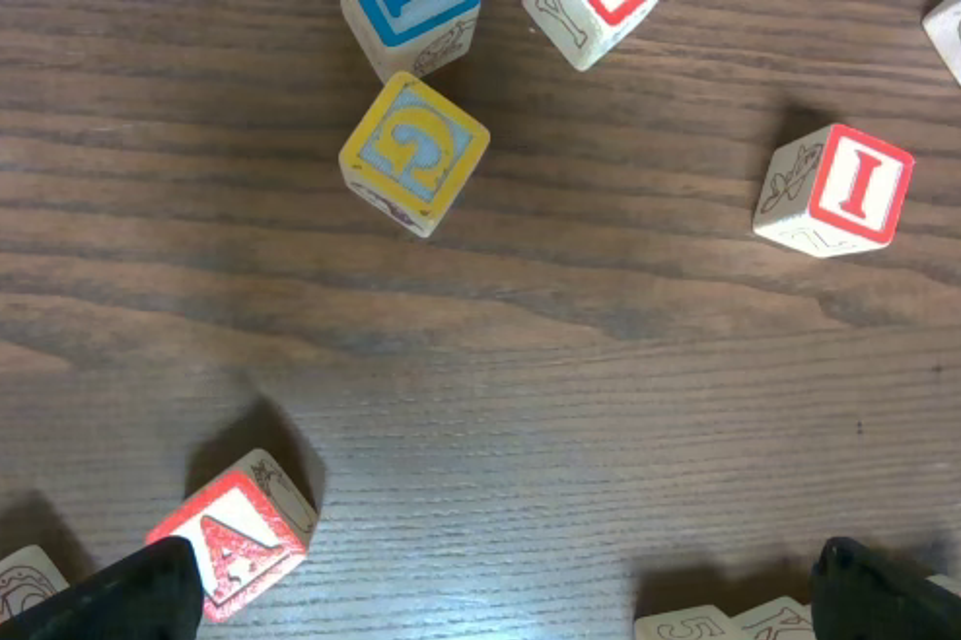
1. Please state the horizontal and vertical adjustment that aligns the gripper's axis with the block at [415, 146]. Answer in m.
It's 0.022 m left and 0.047 m up in the gripper's frame.
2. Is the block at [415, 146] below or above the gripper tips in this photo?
In the photo, the block at [415, 146] is above the gripper tips.
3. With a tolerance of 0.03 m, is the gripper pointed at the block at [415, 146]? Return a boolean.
false
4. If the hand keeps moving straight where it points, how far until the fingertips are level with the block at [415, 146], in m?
I'd say 0.102 m.
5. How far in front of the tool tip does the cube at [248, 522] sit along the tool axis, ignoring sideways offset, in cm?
Approximately 5.4 cm.
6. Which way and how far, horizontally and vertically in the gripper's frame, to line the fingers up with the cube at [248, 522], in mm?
In the gripper's frame, pointing the fingers straight at the cube at [248, 522] calls for a shift of 64 mm left and 38 mm down.
